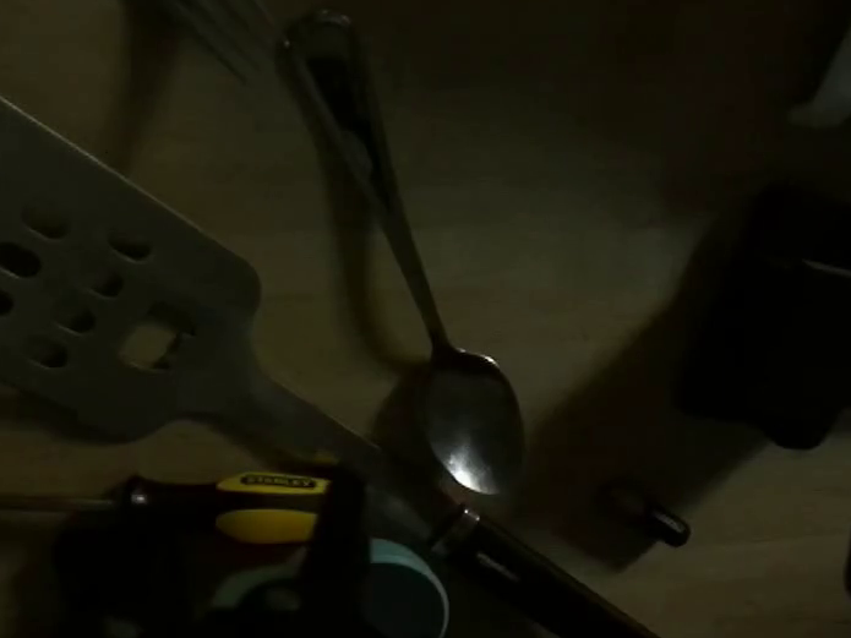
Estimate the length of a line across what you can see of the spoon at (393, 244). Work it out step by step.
True size ≈ 19.7 cm
Opposite edges: (296, 22), (501, 491)
Size in the image = √((501 - 296)² + (491 - 22)²) = 512 px
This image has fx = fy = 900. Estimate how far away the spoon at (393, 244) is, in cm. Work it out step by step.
Depth = focal length × true size / size in the image = 900 × 19.7 / 512 = 34.6 cm
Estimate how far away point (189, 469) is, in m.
0.365
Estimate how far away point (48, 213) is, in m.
0.295
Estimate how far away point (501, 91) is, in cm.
32.3
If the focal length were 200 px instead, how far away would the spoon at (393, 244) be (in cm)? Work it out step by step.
Depth = focal length × true size / size in the image = 200 × 19.7 / 512 = 7.7 cm
